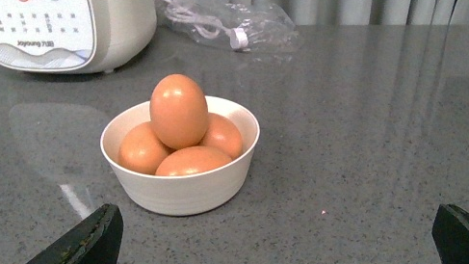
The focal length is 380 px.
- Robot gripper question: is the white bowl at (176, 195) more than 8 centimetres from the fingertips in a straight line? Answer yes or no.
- yes
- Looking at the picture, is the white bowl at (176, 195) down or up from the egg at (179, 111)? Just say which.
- down
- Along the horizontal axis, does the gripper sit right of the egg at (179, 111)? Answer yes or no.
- yes
